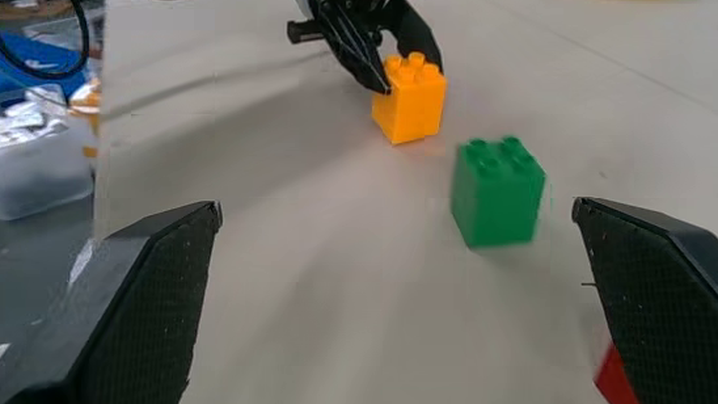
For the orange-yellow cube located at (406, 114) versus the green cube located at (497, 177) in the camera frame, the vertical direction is up.
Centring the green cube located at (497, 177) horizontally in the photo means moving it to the left.
